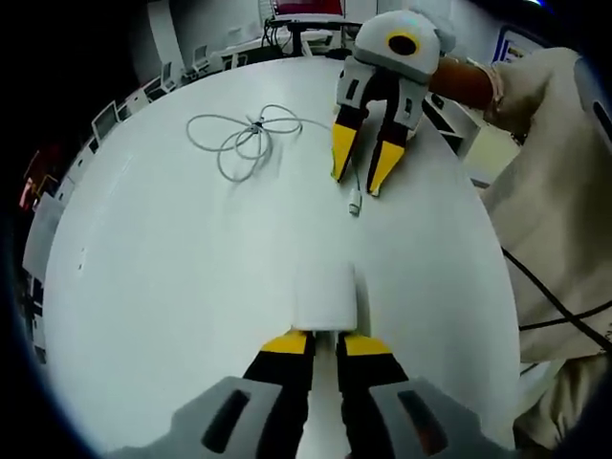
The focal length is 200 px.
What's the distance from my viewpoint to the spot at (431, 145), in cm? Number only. 21.7
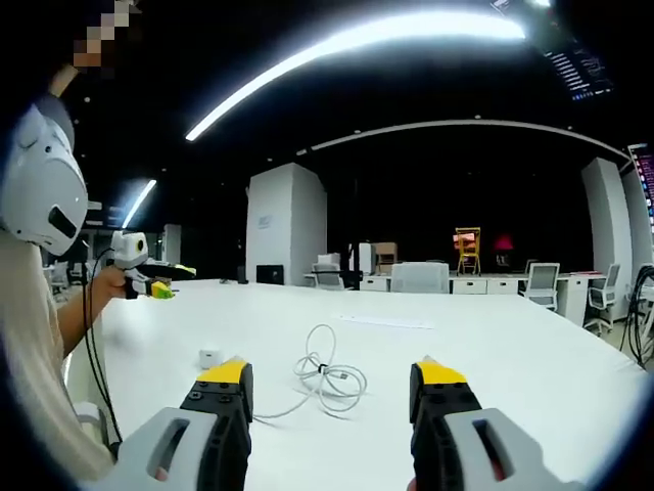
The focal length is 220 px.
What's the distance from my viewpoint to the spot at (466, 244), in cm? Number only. 246.3
